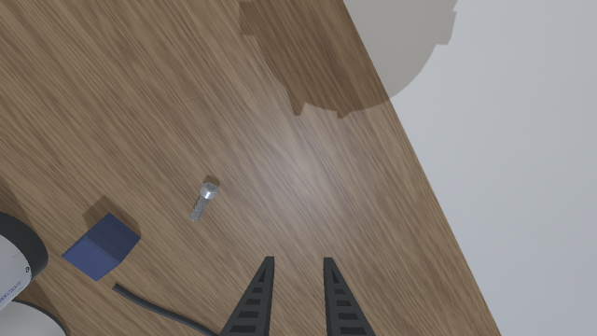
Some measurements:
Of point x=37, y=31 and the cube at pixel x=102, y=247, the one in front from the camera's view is point x=37, y=31.
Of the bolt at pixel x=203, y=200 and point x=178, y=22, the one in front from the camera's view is point x=178, y=22.
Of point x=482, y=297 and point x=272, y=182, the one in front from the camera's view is point x=272, y=182.
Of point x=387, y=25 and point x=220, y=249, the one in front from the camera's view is point x=387, y=25.
